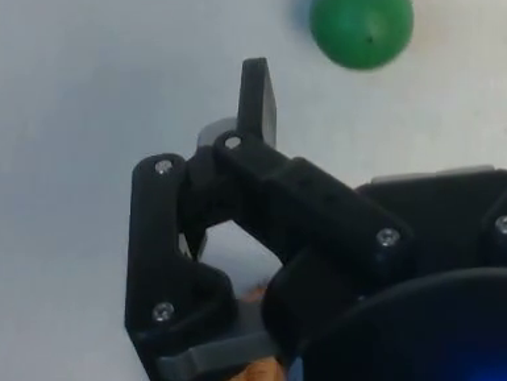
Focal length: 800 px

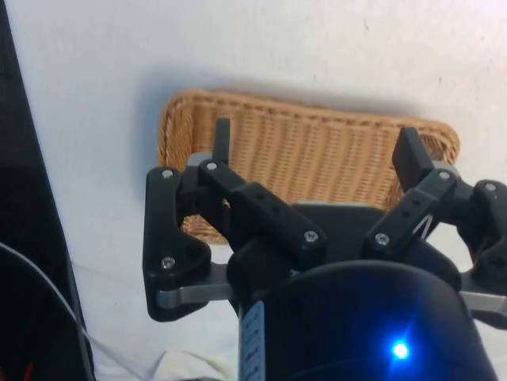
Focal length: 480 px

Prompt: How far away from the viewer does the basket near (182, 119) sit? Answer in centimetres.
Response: 47.7 cm

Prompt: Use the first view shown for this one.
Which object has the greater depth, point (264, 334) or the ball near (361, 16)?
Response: the ball near (361, 16)

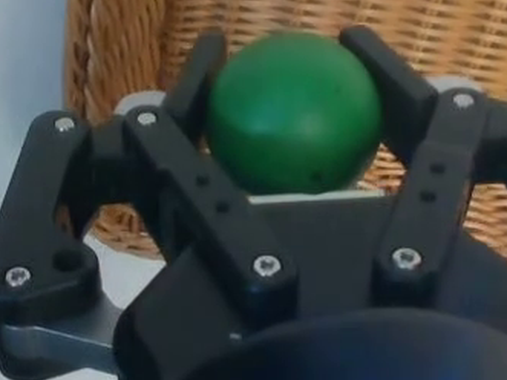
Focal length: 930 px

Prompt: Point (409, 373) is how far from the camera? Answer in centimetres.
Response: 11.4 cm

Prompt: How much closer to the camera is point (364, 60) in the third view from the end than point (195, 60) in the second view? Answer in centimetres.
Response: 15.2 cm

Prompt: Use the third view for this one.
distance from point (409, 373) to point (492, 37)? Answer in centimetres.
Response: 28.4 cm

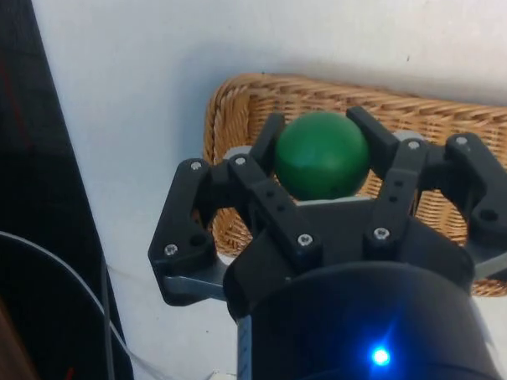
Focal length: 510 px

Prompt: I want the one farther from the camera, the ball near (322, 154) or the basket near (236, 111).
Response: the basket

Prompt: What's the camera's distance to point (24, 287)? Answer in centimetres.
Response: 126.1 cm

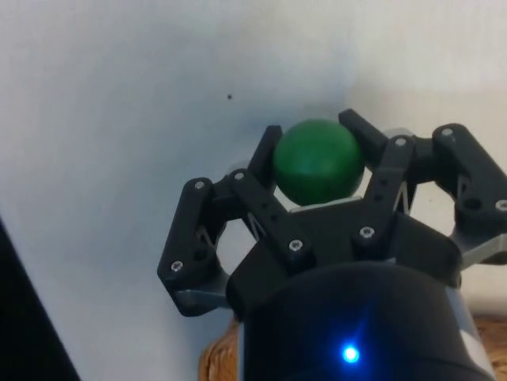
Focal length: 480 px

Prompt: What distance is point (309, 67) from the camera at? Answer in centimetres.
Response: 26.1 cm

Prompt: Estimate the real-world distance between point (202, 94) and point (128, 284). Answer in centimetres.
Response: 19.0 cm

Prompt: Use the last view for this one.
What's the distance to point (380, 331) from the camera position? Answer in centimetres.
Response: 10.4 cm

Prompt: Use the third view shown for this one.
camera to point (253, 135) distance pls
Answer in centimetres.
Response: 19.0 cm

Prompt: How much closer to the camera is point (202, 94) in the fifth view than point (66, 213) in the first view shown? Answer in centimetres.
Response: 16.6 cm

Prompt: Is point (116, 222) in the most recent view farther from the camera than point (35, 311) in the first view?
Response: no

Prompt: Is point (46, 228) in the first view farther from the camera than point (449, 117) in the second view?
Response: no

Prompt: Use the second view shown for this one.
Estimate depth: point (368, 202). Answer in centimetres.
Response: 58.4 cm

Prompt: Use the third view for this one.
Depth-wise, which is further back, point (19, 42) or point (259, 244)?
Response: point (19, 42)

